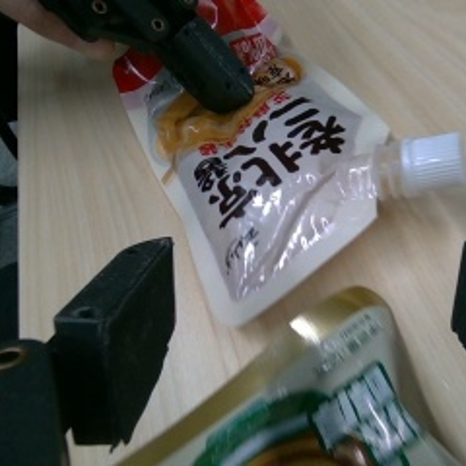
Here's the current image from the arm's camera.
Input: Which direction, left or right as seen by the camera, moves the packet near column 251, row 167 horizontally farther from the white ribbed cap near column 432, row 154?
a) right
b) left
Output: b)
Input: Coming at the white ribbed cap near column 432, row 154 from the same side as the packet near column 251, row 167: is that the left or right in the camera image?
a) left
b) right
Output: a)
